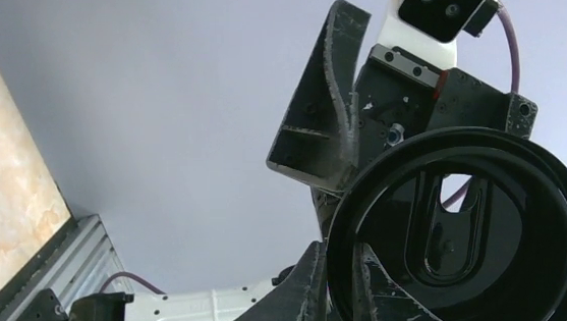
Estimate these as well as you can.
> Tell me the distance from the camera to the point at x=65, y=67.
0.785 metres
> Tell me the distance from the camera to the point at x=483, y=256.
0.151 metres
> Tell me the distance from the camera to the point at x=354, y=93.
0.220 metres
